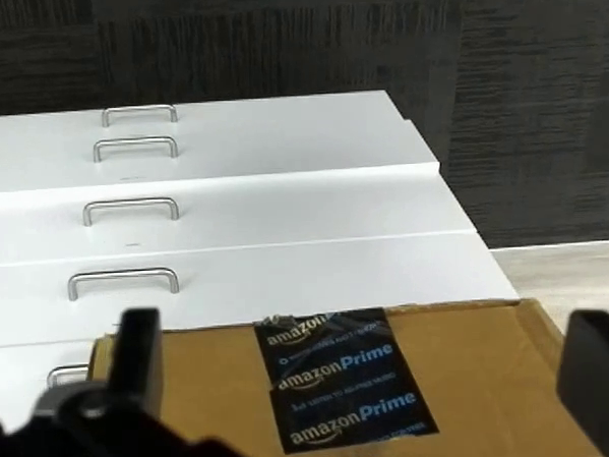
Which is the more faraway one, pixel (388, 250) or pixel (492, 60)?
Pixel (492, 60).

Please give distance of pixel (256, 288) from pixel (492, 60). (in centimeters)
77.2 cm.

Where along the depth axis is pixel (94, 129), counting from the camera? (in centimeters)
107.7 cm.

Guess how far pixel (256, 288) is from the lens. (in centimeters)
74.7 cm.

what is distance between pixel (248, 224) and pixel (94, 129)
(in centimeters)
35.6 cm.

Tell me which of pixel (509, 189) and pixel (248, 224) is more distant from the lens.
Pixel (509, 189).

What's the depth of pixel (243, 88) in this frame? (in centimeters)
128.5 cm.

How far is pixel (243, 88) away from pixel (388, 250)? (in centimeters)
57.5 cm.

